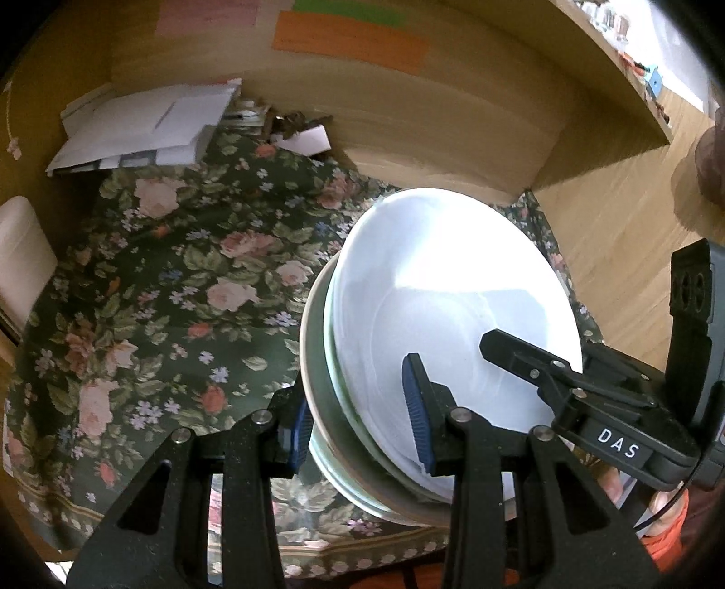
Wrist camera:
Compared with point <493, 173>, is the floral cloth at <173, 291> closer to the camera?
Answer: Yes.
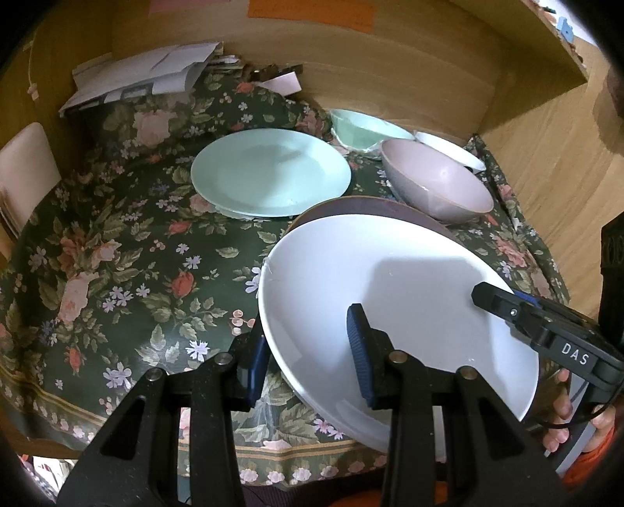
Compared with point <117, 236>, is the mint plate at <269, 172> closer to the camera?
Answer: No.
